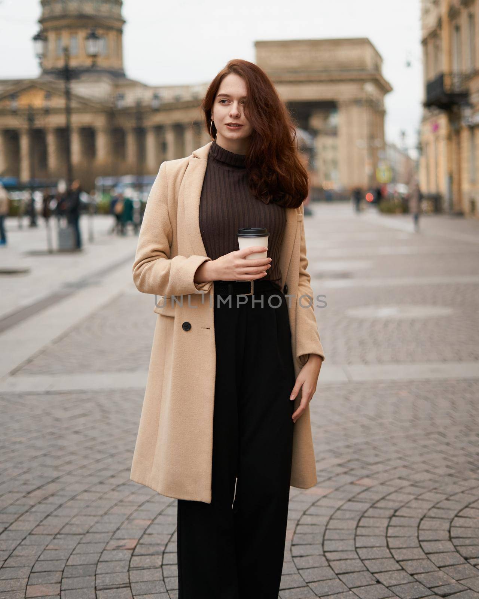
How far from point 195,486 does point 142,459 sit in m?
0.25

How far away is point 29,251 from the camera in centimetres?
2300

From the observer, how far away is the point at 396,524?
4062 mm

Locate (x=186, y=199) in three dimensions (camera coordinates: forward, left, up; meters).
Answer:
(2.79, 0.17, 0.32)

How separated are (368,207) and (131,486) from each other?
63.2 meters

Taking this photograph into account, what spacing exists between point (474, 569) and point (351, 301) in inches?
327

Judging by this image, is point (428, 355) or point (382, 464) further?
point (428, 355)

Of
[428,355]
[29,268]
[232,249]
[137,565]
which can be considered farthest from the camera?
[29,268]

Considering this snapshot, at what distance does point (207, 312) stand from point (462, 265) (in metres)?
14.3

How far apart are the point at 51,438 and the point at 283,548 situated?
3038 mm

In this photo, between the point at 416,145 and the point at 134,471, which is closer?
the point at 134,471

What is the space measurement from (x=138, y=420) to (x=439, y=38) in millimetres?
39388

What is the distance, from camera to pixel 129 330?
388 inches

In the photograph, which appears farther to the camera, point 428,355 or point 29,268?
point 29,268

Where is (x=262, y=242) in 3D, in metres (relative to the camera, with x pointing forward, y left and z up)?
(2.59, -0.07, 0.17)

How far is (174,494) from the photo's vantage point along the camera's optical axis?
2.76 m

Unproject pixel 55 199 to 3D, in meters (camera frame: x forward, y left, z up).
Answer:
(40.38, 8.65, 4.70)

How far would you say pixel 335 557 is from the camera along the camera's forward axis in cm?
374

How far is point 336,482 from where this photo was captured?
4695 millimetres

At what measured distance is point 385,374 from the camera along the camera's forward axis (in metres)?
7.26

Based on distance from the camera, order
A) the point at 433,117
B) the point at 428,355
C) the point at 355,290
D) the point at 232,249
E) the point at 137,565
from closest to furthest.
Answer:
the point at 232,249 < the point at 137,565 < the point at 428,355 < the point at 355,290 < the point at 433,117

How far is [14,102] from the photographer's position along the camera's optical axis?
43.1 metres

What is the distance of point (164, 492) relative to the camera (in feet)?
9.07
